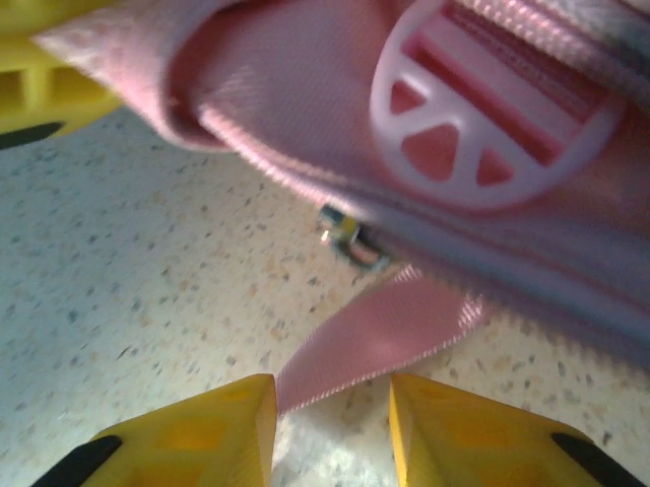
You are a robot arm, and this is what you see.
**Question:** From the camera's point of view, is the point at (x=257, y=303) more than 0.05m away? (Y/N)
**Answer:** Y

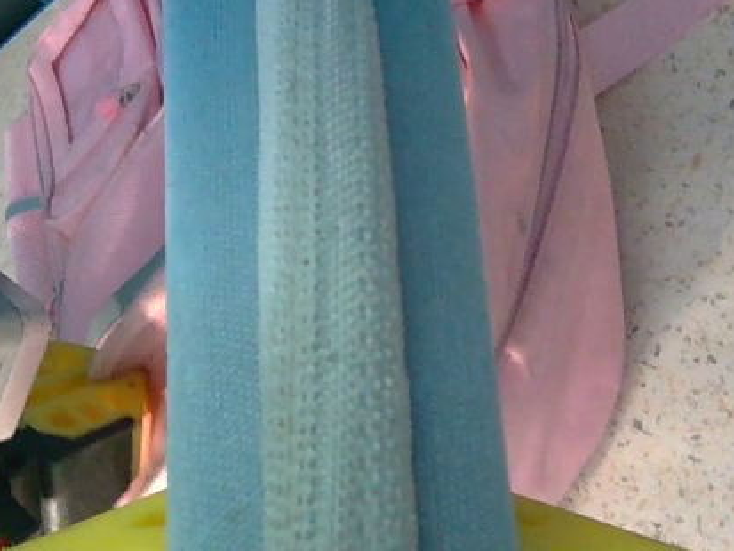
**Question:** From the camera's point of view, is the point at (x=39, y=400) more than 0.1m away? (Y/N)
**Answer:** Y

